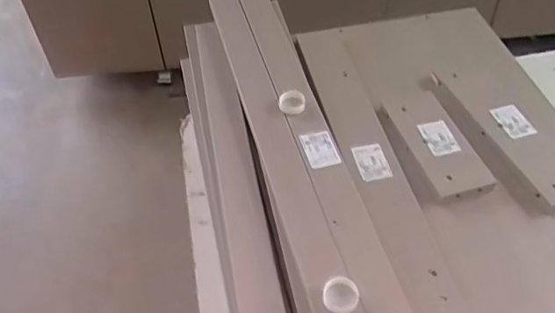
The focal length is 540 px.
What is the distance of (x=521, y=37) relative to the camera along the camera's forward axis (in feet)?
6.117

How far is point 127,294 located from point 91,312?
93mm

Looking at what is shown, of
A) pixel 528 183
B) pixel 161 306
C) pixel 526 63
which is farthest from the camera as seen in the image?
pixel 161 306

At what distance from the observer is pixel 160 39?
2.024m

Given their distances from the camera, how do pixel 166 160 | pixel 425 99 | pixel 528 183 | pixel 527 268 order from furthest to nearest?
pixel 166 160
pixel 425 99
pixel 528 183
pixel 527 268

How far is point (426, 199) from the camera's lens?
0.687 meters

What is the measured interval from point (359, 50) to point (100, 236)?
919 millimetres

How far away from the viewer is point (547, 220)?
25.98 inches

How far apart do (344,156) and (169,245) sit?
2.534 feet

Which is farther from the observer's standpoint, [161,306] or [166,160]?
[166,160]

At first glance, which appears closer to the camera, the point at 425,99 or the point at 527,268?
the point at 527,268

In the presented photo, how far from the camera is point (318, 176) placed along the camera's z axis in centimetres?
67.9

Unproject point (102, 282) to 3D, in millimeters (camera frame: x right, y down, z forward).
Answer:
(-438, 315, 1345)

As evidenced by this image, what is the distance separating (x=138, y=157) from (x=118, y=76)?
0.985 feet

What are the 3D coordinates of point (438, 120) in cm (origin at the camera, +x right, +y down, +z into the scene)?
(22.8, -5.2, 76.0)

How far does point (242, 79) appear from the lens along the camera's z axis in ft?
2.779

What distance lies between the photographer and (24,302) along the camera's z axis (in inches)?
52.24

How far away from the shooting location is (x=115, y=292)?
1.332 meters

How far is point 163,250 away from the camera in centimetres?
135.9

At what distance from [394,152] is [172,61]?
1.542 m

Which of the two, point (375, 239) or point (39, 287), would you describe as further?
point (39, 287)

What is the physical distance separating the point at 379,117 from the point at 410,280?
271mm

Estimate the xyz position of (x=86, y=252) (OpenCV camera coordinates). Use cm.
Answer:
(-49.8, 25.1, 140.2)
